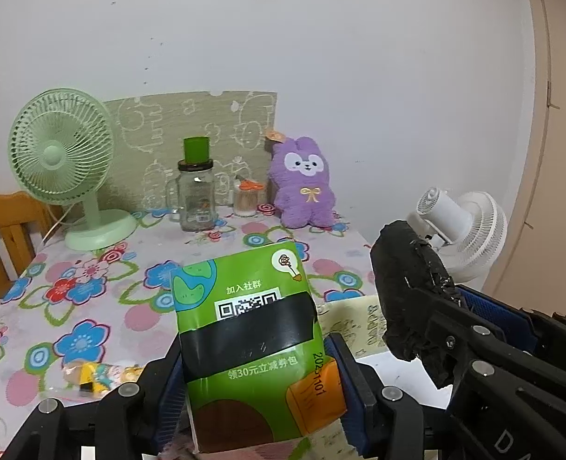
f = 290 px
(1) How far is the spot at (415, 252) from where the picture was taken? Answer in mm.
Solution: Roughly 132 millimetres.
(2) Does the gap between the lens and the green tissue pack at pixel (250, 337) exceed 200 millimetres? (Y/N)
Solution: N.
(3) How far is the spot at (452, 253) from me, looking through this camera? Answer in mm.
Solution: That's 707 millimetres.
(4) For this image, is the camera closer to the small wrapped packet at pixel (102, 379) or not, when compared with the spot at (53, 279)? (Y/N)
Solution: Y.
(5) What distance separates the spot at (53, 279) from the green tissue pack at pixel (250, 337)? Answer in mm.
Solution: Around 492 millimetres, point to point.
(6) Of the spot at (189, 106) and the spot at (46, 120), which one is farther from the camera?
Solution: The spot at (189, 106), I'd say.
